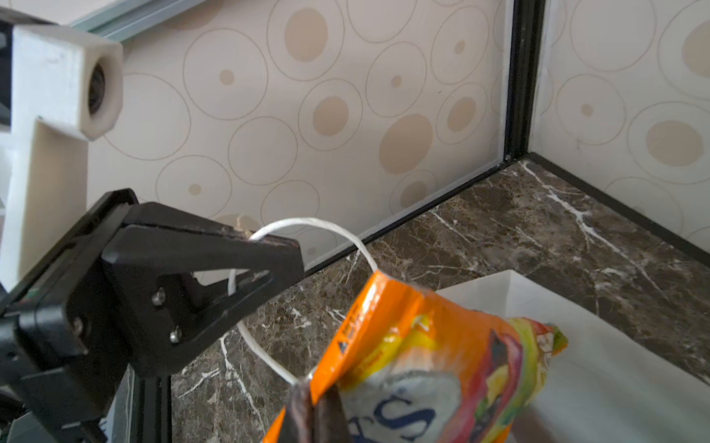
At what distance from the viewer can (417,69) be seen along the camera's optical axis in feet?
1.694

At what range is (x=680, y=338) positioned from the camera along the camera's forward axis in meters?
0.415

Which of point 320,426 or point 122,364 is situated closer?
point 320,426

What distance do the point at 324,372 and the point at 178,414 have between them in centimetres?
51.4

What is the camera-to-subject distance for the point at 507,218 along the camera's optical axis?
567 millimetres

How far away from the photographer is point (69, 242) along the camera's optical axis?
12.4 cm

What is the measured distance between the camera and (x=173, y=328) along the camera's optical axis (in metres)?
0.142

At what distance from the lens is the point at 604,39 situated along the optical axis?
0.474 meters

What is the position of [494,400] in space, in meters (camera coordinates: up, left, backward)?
(-0.053, -0.043, -0.114)

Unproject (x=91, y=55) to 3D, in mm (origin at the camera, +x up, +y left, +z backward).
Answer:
(50, 85, -96)

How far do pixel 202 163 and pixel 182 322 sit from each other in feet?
1.135

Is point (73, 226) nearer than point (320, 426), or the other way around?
point (320, 426)

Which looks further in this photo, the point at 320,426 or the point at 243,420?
the point at 243,420

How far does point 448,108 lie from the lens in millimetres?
589

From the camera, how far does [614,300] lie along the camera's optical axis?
454mm

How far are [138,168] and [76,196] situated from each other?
0.332m

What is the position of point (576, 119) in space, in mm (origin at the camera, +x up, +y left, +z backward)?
(152, -342, -567)

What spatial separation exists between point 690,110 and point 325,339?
0.520 meters

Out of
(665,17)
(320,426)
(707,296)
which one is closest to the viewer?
(320,426)

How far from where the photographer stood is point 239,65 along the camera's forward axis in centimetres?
39.7

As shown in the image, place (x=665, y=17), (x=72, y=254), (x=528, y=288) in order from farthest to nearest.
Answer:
(x=665, y=17) → (x=528, y=288) → (x=72, y=254)

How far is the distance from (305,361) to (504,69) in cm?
54.9

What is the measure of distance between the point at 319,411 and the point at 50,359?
0.096 meters
